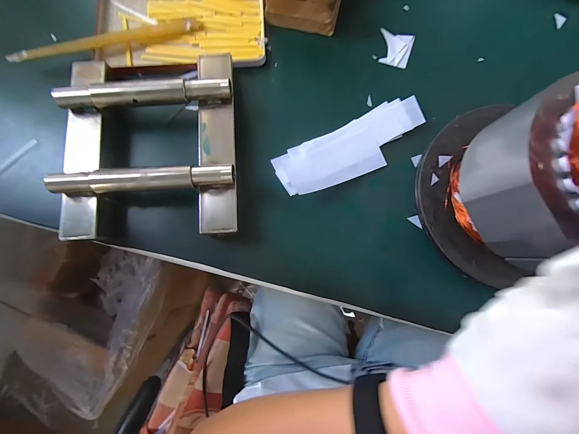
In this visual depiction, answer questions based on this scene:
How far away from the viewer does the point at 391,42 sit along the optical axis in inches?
12.54

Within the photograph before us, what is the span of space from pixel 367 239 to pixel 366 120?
0.140 metres

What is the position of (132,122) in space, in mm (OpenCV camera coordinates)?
(-185, -111, 307)

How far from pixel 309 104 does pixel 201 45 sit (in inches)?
5.94

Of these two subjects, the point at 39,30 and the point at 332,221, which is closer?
the point at 332,221

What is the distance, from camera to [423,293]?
29.8 cm

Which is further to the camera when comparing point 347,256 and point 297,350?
point 297,350

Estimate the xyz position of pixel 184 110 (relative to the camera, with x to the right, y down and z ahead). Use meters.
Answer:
(-0.125, -0.125, 0.310)

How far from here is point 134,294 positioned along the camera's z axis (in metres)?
0.572

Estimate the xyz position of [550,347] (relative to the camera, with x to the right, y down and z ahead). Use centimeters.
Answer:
(13.0, 6.5, 13.3)

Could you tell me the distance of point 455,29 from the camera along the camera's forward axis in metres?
0.321

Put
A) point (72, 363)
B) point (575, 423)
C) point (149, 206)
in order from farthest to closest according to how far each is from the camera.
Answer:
point (72, 363), point (149, 206), point (575, 423)

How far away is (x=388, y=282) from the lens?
313mm

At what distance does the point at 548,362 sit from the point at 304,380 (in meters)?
0.328

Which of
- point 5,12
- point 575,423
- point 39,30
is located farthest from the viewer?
point 39,30

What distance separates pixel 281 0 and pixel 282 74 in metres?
0.072

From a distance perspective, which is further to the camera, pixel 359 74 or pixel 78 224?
pixel 359 74

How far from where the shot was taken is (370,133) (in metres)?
0.298

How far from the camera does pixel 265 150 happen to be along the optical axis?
0.973 ft

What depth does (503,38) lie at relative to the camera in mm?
319

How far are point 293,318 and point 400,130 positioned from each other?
316 millimetres

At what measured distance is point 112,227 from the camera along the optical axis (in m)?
0.282

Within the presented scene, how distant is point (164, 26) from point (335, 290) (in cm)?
38.1
